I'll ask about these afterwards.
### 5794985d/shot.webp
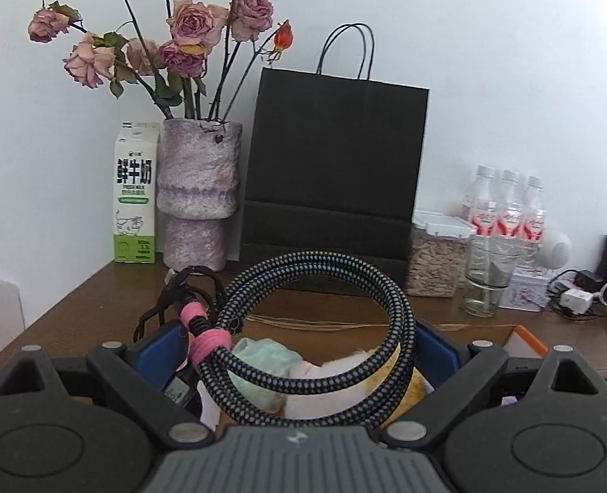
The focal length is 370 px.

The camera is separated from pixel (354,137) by 0.517 metres.
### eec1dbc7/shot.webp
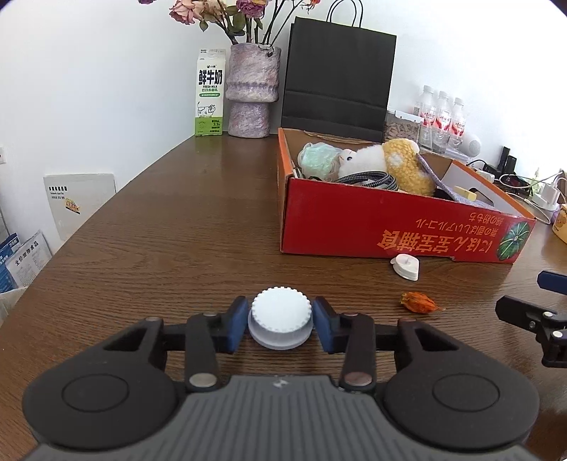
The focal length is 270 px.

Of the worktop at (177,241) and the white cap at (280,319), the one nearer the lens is the white cap.
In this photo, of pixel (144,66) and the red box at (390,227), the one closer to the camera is the red box at (390,227).
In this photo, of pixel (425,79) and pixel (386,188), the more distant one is pixel (425,79).
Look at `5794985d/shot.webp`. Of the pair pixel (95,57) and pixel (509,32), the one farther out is pixel (509,32).
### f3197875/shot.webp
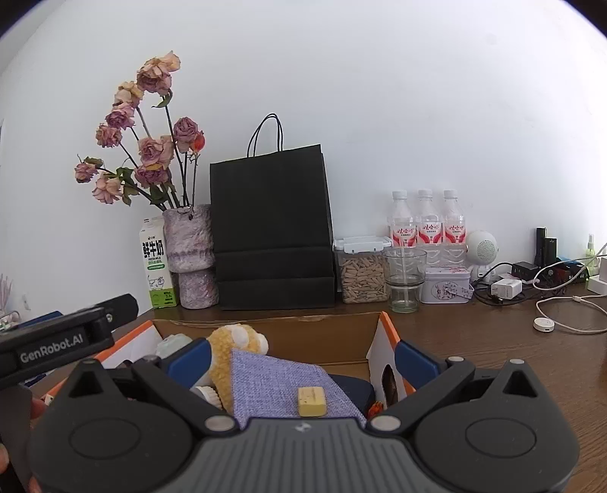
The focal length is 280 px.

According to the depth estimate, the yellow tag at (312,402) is 0.197 metres from the camera.
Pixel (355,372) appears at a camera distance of 0.325 metres.
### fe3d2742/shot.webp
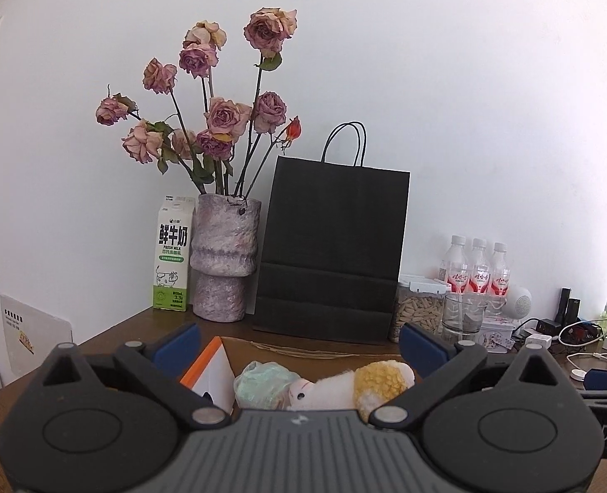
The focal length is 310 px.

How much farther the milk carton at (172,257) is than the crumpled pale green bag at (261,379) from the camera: 0.303 metres.
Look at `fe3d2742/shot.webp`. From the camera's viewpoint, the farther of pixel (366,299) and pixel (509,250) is pixel (509,250).
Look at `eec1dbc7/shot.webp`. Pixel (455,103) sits 0.605 metres from the camera.
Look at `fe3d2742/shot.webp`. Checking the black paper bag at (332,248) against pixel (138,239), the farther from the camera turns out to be pixel (138,239).
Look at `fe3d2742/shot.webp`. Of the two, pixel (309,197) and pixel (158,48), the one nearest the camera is pixel (309,197).
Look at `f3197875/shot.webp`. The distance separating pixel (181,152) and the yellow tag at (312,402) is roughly 0.521 metres.
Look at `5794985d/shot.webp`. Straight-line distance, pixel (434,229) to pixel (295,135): 0.251 metres.
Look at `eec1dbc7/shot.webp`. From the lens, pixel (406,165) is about 0.304 metres away.
